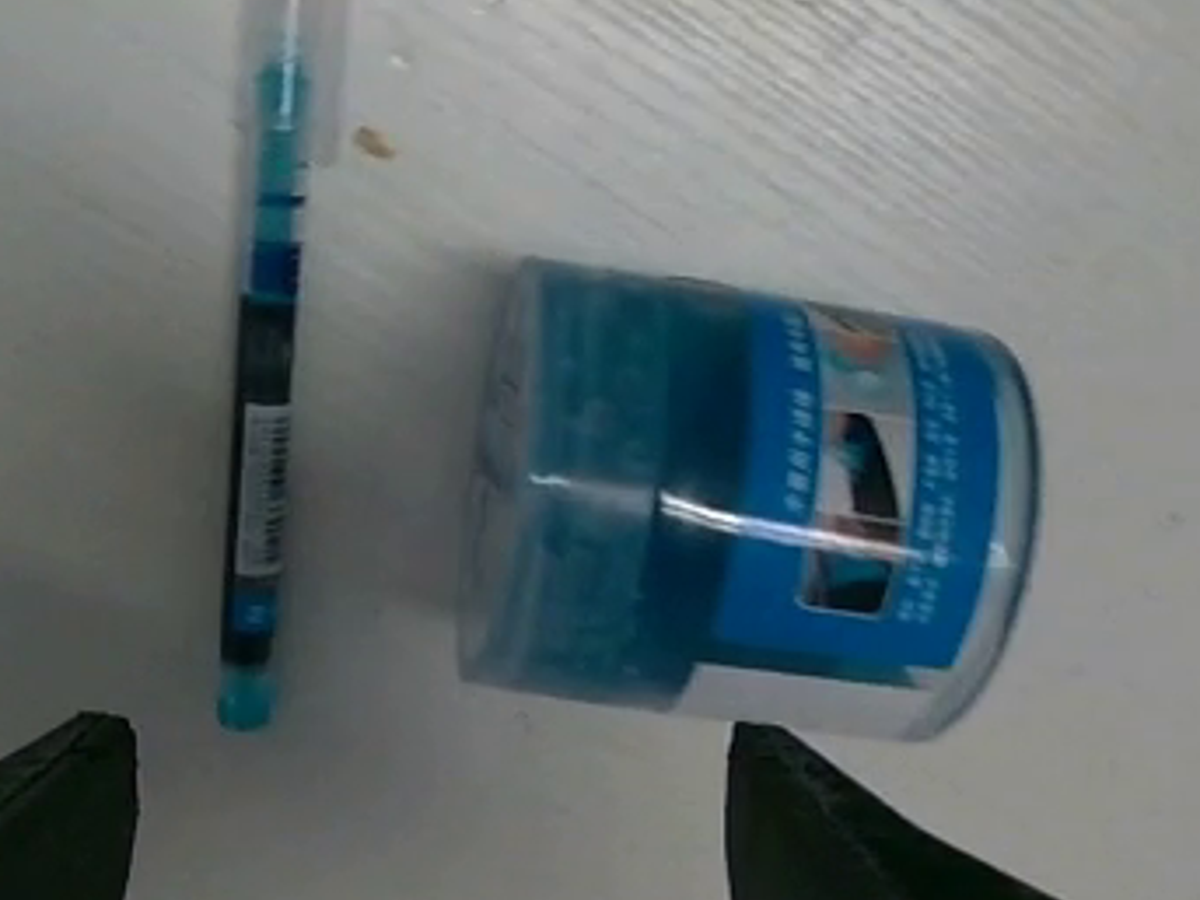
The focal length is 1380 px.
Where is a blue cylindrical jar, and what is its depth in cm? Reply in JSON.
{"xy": [753, 509], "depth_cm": 17.6}
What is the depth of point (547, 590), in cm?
17.9
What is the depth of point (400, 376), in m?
0.23
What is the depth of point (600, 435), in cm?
17.5
